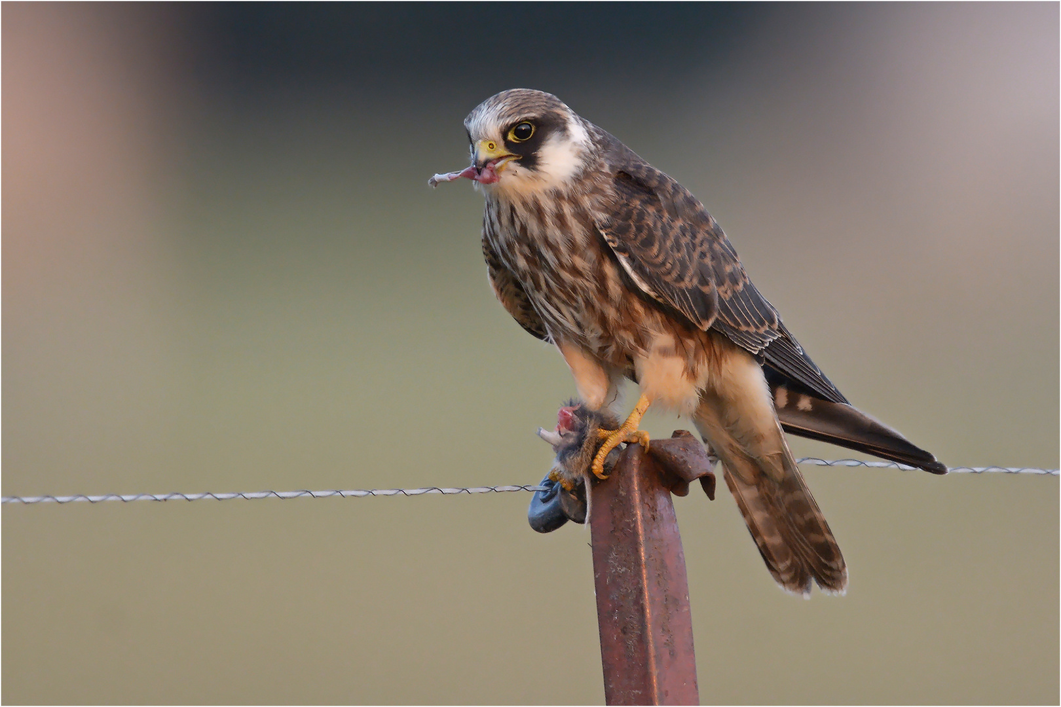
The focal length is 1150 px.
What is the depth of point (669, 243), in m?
0.522
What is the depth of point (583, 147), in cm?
52.2
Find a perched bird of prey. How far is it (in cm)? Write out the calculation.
Position in the image: (659, 318)
Edges: (477, 110), (845, 585)
Size in pixels = √((845 − 477)² + (585 − 110)²) = 601 px
Actual size ≈ 28.0 cm
Depth = focal length × actual size / size in pixels = 1150 × 28.0 / 601 = 53.6 cm
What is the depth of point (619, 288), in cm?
52.0
